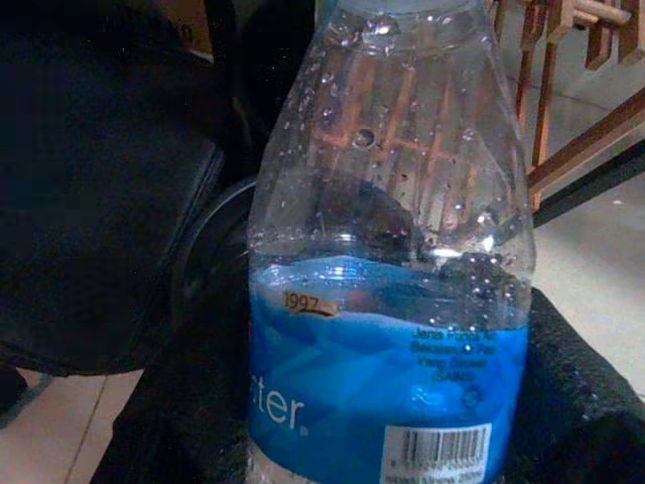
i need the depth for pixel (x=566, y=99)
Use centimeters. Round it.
75 cm
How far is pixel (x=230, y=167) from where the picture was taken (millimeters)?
428 mm
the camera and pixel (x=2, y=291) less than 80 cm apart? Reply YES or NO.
YES
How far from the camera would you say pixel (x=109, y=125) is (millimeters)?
409 mm
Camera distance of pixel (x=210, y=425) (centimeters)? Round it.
6 cm
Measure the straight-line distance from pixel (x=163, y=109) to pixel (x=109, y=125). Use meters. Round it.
0.06 m
